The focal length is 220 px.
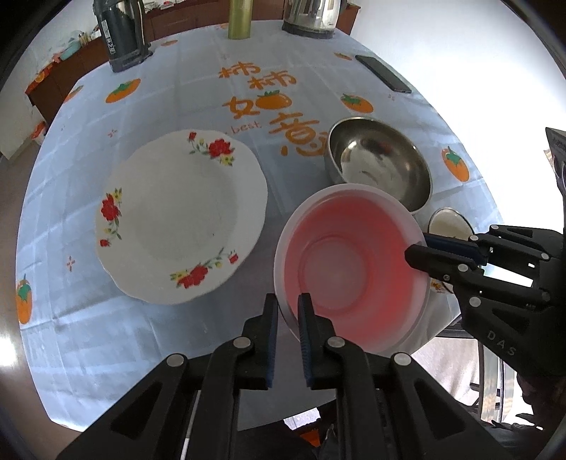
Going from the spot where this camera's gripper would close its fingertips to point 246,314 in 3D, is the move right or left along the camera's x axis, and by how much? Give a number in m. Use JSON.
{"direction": "left", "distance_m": 0.036}

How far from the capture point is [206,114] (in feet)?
0.858

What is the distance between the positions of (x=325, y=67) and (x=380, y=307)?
0.458 meters

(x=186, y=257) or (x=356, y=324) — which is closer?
(x=356, y=324)

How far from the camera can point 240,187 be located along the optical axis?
0.198m

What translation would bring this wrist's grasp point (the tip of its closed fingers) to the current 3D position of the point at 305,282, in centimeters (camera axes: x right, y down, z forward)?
(1.6, -0.4, 4.3)

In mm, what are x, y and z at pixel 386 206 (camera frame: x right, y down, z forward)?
(73, -27, 144)

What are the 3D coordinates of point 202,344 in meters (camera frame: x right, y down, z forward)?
(-0.079, 0.096, 0.181)

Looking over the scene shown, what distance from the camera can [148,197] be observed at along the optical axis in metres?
0.195

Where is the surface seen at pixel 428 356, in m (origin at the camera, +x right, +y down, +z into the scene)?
(0.842, 0.666, 0.949)

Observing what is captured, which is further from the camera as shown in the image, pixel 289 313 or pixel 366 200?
pixel 366 200

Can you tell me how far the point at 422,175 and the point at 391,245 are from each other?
12.0cm

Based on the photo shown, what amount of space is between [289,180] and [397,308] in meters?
0.174

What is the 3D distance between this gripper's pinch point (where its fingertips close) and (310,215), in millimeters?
57

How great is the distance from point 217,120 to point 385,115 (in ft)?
0.939

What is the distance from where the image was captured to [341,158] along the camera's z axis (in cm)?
22.0

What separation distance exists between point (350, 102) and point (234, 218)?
29.3 centimetres

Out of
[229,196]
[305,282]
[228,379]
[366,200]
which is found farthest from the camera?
[229,196]

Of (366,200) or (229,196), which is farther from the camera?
(229,196)

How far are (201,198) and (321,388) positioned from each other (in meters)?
0.196

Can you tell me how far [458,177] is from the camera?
0.972ft

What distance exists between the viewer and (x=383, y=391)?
0.210 feet

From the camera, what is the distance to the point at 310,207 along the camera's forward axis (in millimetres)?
132

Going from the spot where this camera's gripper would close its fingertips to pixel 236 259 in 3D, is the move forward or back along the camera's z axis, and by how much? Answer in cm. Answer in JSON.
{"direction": "forward", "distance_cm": 3.6}

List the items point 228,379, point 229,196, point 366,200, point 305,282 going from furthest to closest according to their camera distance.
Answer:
point 229,196, point 305,282, point 366,200, point 228,379

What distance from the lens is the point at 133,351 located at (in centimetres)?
16.6

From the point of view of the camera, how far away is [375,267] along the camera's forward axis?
0.571 ft
